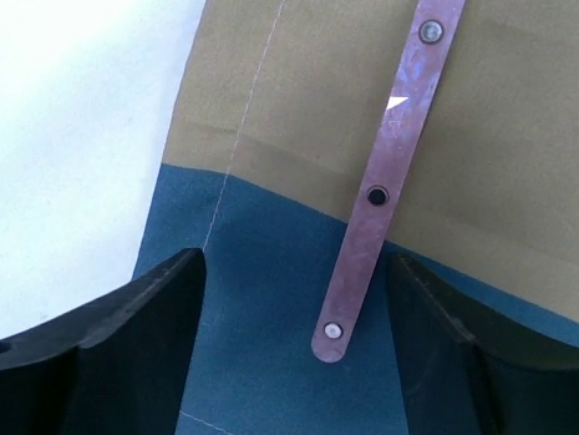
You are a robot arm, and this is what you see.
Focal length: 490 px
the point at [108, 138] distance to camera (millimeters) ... 168
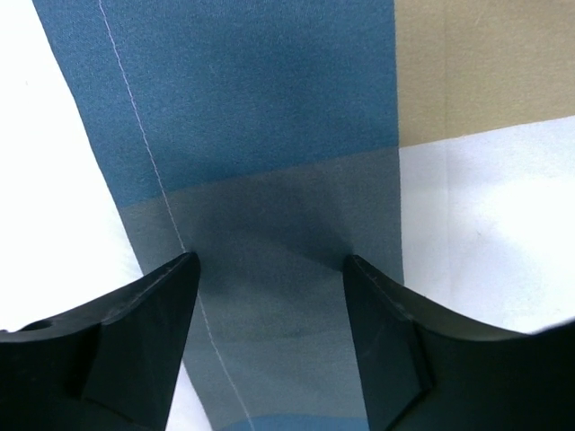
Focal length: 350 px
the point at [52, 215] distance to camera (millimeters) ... 146
